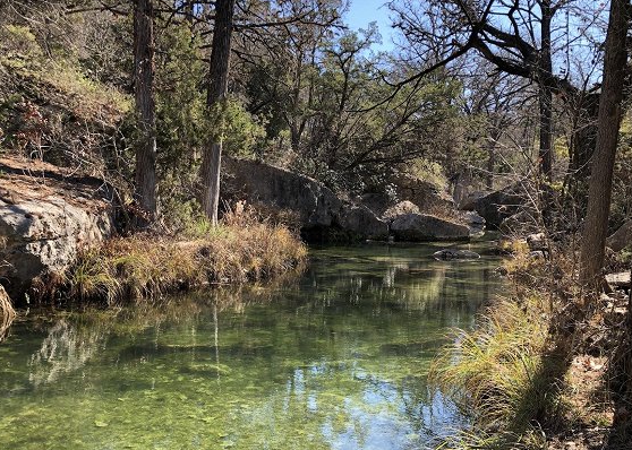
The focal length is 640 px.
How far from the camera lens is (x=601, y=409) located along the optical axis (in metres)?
4.23

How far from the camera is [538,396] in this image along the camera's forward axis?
14.5ft

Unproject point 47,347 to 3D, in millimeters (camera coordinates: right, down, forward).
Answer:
(-3157, 1443, 7452)

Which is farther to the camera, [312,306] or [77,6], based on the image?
[77,6]

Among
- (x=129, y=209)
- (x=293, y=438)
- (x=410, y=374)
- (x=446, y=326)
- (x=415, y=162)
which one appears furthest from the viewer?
(x=415, y=162)

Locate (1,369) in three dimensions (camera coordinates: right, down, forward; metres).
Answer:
(-3.26, 1.50, 6.57)

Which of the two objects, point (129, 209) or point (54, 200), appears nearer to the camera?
point (54, 200)

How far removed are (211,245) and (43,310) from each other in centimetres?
373

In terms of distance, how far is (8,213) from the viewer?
355 inches

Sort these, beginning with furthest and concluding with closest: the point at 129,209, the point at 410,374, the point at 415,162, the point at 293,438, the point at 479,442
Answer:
the point at 415,162 → the point at 129,209 → the point at 410,374 → the point at 293,438 → the point at 479,442

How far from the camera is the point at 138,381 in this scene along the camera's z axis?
6.34 metres

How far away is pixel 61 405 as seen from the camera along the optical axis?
18.3ft

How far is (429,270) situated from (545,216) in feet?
18.3

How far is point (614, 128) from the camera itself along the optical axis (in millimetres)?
6403

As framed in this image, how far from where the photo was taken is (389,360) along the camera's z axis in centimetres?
731

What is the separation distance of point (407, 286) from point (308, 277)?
7.16ft

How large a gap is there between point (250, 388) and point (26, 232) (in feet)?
15.3

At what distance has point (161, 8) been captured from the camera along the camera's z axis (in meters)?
13.8

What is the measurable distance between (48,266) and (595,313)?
7311 millimetres

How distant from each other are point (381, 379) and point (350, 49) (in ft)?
61.4

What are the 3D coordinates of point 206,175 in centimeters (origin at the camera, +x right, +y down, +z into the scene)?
(-234, -105, 1371)

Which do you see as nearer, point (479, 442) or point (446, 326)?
point (479, 442)

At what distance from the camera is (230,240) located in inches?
503
